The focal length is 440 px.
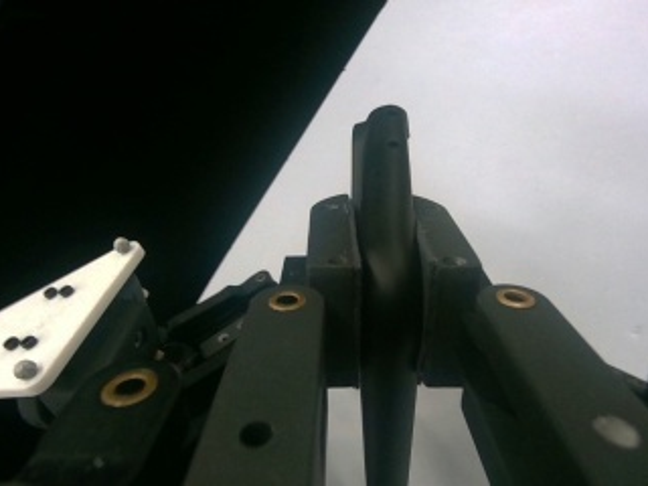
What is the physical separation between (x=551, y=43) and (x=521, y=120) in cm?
6.6

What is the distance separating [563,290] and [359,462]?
16.9cm

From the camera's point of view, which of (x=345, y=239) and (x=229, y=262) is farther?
(x=229, y=262)

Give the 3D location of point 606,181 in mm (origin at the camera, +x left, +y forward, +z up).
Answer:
(-164, 247, 36)

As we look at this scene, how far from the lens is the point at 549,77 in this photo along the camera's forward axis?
0.30 m

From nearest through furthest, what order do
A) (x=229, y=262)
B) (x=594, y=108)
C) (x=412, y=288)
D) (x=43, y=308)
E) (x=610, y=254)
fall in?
(x=412, y=288) → (x=43, y=308) → (x=610, y=254) → (x=594, y=108) → (x=229, y=262)

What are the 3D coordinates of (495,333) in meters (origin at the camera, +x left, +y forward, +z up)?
(-0.027, 0.067, -0.014)

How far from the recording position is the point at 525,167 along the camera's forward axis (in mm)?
290

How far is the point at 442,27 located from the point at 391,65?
0.06 meters

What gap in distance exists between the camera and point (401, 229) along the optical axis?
0.290 feet

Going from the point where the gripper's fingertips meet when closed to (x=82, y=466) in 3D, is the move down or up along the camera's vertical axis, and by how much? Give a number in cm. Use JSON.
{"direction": "down", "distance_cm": 1.9}

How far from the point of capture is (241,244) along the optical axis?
527mm

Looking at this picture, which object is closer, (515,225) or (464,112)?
(515,225)

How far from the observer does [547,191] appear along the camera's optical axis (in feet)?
0.89

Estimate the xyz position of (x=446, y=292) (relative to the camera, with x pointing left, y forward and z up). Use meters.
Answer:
(-0.023, 0.080, -0.009)

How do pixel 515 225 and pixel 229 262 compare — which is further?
pixel 229 262

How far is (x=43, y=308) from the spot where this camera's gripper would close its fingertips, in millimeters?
124

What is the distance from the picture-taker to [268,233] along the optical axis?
0.49 meters

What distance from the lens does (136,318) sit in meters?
0.18

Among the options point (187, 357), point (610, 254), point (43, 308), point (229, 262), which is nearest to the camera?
point (43, 308)

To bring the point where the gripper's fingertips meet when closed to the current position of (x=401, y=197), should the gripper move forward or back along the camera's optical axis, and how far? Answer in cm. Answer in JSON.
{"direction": "back", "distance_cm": 1.8}

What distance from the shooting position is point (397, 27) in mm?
479

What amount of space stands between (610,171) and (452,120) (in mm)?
140

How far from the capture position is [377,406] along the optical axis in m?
0.10

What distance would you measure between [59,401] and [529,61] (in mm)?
355

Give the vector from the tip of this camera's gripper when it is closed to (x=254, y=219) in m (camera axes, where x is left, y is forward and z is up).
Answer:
(0.096, 0.417, 0.034)

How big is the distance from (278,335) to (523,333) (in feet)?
0.12
